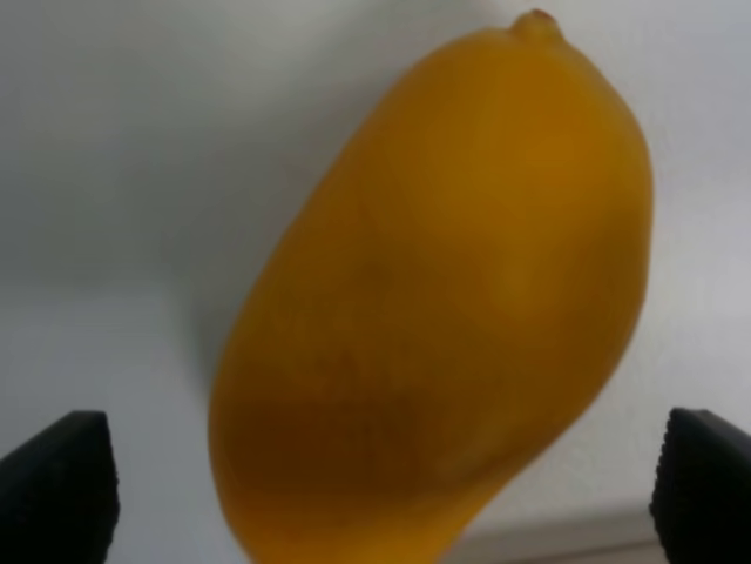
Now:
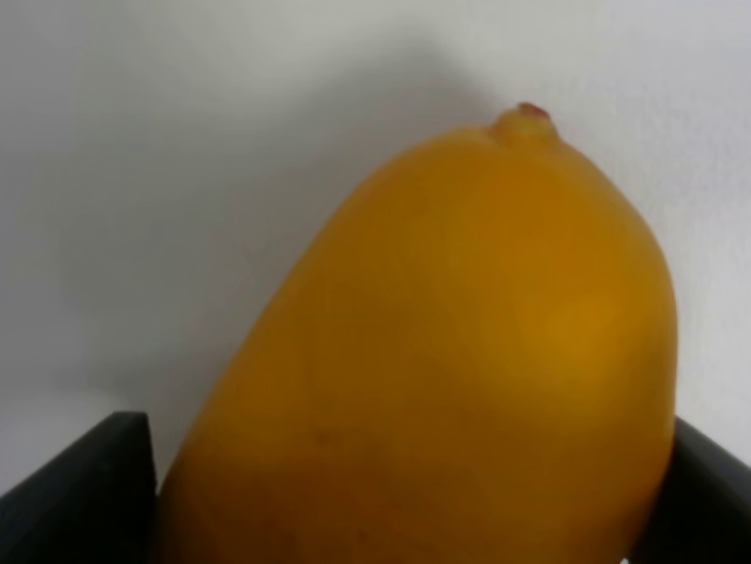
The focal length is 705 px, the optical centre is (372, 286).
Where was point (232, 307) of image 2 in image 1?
[271, 222]
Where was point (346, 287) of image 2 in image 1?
[364, 168]
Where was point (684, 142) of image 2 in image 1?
[651, 58]
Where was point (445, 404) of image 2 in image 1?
[444, 252]
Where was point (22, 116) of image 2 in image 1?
[90, 65]
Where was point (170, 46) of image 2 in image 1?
out of view
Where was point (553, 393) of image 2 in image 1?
[528, 240]
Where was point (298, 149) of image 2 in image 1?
[322, 81]
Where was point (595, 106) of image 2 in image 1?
[573, 30]
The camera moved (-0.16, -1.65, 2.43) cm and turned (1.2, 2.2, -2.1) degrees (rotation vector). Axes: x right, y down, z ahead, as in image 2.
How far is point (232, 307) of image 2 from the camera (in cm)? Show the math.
Match in image 1: (271, 222)
Lens distortion: small
Without the rotation = (271, 222) rotated by (-1.2, -2.2, 2.1) degrees = (246, 232)
Disparity in y = 232 − 307 = -75 px
Pixels from centre = 232 − 286 = -54 px
Depth = (focal length × move down − pixels from centre × move ahead) / disparity = (705 × (-1.65) − (-54) × 2.43) / (-75) = (-1163.25 − (-131.22)) / (-75) = -1032.03 / (-75) = 13.8 cm
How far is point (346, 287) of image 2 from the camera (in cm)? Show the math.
Match in image 1: (364, 168)
Lens distortion: small
Without the rotation = (364, 168) rotated by (-1.2, -2.2, 2.1) degrees = (341, 182)
Disparity in y = 182 − 287 = -105 px
Pixels from centre = 182 − 286 = -104 px
Depth = (focal length × move down − pixels from centre × move ahead) / disparity = (705 × (-1.65) − (-104) × 2.43) / (-105) = (-1163.25 − (-252.72)) / (-105) = -910.53 / (-105) = 8.7 cm
